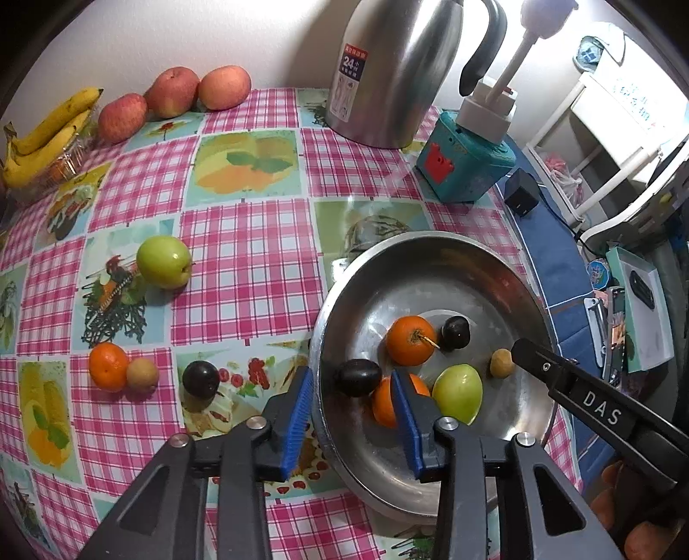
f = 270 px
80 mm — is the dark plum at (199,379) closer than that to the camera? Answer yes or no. No
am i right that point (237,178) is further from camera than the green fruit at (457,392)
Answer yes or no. Yes
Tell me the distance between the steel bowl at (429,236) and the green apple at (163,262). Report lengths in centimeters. 20.1 cm
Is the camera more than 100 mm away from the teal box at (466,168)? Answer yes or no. Yes
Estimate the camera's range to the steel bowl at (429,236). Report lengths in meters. 0.201 m
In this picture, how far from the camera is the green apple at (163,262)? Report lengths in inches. 5.8 in
